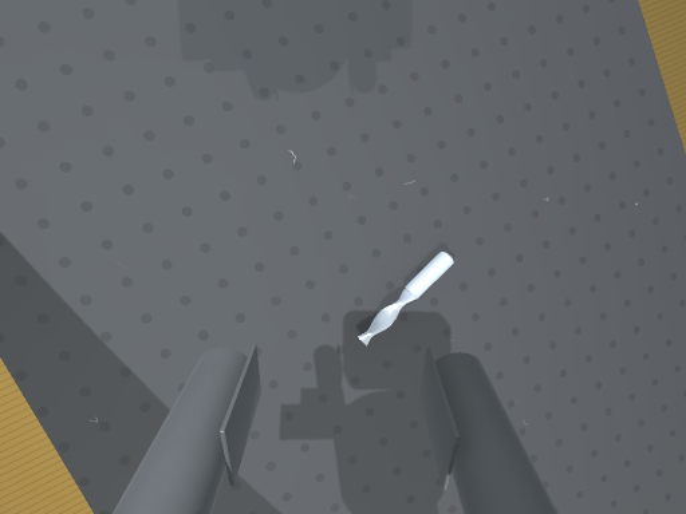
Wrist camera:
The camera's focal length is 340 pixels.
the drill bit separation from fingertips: 17cm
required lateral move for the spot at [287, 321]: Left
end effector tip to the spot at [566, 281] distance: 27cm
